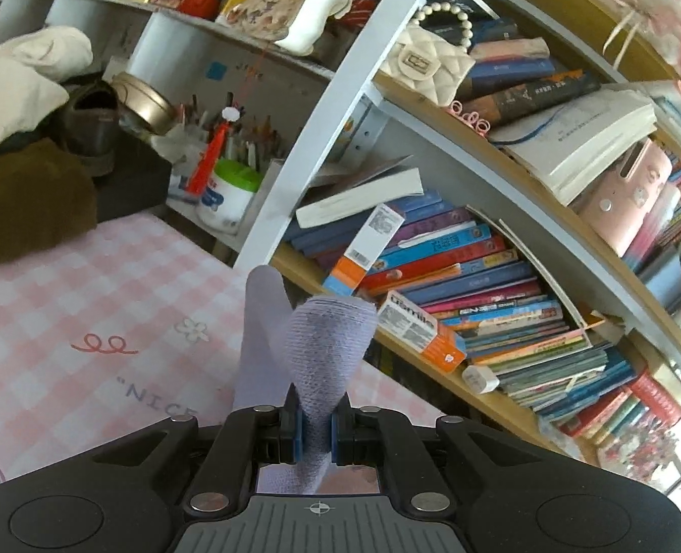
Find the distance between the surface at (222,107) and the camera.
Depth: 66.4 centimetres.

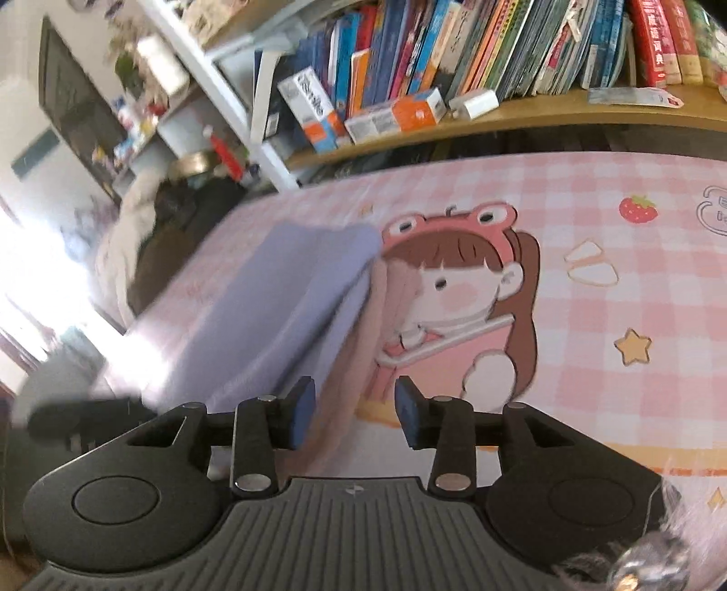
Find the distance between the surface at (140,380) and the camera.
Depth: 41.8 centimetres.

